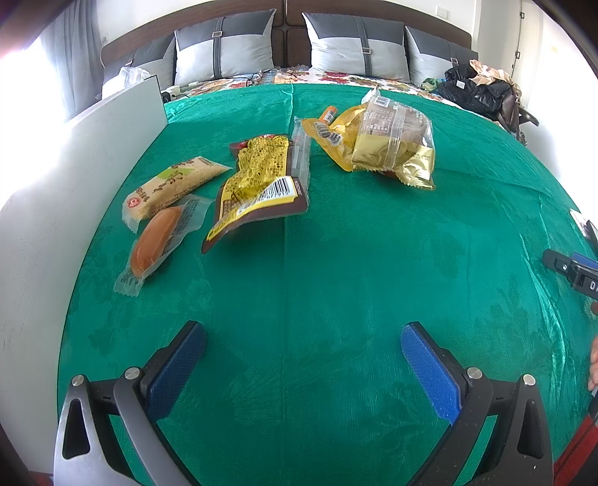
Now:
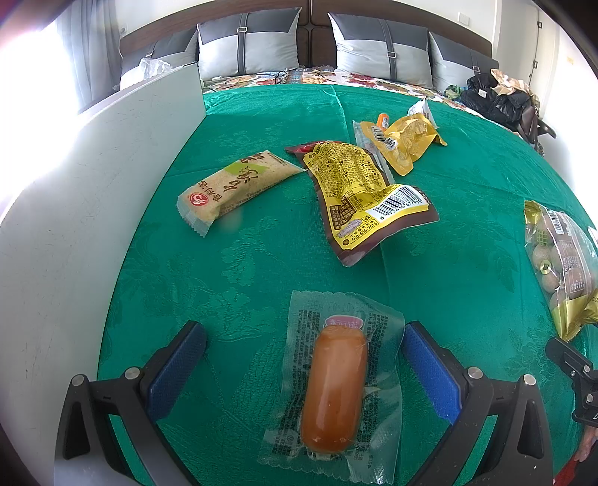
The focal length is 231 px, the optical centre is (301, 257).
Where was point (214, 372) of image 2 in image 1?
[132, 347]
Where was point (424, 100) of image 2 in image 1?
[375, 89]
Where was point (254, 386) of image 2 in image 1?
hidden
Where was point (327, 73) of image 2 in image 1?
[301, 73]
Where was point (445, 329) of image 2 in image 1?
[347, 317]
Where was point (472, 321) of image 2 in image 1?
[387, 310]
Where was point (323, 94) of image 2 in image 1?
[280, 94]
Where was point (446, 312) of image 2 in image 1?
[350, 299]
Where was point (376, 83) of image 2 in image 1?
[349, 80]
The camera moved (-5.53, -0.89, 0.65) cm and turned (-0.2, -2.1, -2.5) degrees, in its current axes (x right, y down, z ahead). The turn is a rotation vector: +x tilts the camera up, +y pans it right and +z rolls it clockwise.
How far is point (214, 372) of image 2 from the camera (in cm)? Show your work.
Match in image 1: (132, 347)
Lens distortion: too large to triangulate
Depth by eye ≈ 9.9 cm
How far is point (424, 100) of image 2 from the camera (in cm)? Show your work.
Match in image 1: (375, 89)
Lens distortion: too large to triangulate
Depth by eye ≈ 25.0 cm
